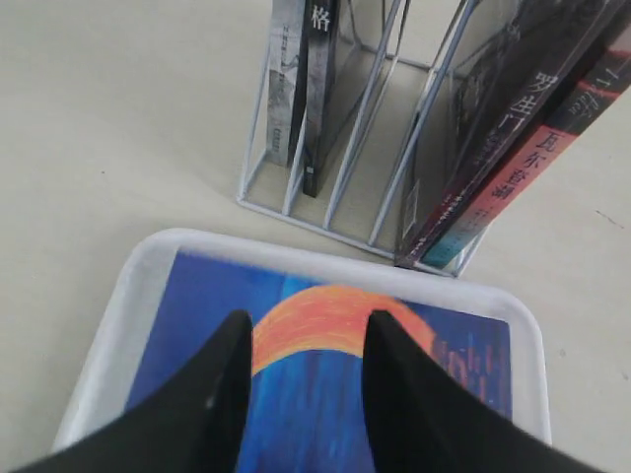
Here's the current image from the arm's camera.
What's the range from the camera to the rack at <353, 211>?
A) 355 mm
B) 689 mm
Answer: A) 355 mm
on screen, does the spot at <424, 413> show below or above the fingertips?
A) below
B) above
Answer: A) below
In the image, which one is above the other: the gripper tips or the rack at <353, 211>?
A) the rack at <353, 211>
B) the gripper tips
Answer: A) the rack at <353, 211>
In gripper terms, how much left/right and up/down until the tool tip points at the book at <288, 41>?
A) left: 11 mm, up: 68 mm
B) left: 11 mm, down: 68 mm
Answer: A) left: 11 mm, up: 68 mm
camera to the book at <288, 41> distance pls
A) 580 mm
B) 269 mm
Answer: B) 269 mm
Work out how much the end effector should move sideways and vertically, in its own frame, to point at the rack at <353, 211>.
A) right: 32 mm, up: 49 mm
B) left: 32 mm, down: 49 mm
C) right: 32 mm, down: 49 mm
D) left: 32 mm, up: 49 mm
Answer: C) right: 32 mm, down: 49 mm
